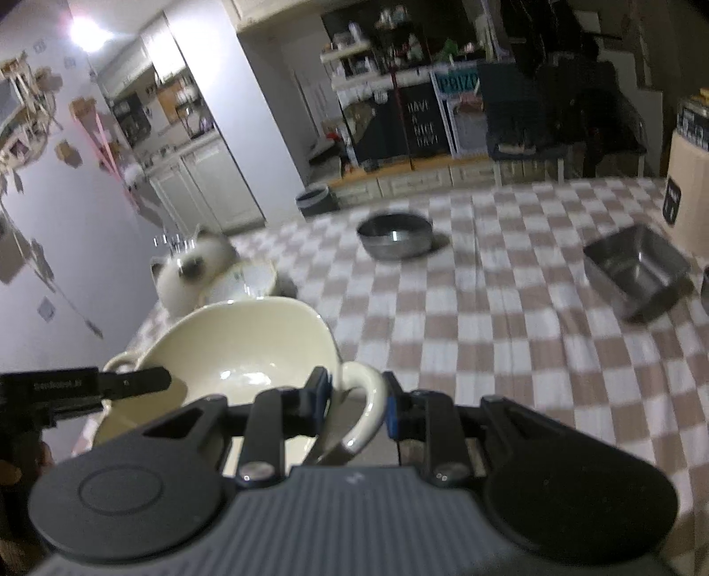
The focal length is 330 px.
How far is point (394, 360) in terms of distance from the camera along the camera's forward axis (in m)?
0.353

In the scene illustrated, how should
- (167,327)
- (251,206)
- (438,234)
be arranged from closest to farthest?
1. (438,234)
2. (167,327)
3. (251,206)

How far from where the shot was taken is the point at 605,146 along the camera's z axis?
1.175 m

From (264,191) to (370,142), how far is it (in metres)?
0.863

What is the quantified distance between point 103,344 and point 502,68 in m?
2.193

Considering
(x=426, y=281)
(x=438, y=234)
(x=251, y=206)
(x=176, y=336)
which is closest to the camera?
(x=176, y=336)

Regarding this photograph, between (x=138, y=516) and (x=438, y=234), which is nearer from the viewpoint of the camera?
(x=138, y=516)

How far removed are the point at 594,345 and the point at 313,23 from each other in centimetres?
250.6

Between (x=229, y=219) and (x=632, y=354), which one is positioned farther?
(x=229, y=219)

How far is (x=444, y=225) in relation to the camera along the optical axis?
498 mm

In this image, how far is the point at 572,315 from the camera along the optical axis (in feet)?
1.002

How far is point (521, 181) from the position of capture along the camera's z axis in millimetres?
1771

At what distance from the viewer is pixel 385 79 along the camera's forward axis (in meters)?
1.660

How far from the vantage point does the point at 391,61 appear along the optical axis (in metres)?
1.598

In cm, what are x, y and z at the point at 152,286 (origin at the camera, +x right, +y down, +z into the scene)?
(-78.1, -5.5, 110.1)

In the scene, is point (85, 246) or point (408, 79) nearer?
point (85, 246)

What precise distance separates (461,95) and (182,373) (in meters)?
1.978

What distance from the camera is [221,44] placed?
1.487 metres

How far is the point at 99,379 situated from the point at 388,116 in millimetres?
2090

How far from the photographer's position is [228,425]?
0.275 ft

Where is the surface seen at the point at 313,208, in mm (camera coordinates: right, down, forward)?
(-262, -601, 2061)

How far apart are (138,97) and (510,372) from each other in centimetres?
362.1

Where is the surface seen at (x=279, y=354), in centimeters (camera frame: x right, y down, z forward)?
(-4.6, 3.3, 19.8)
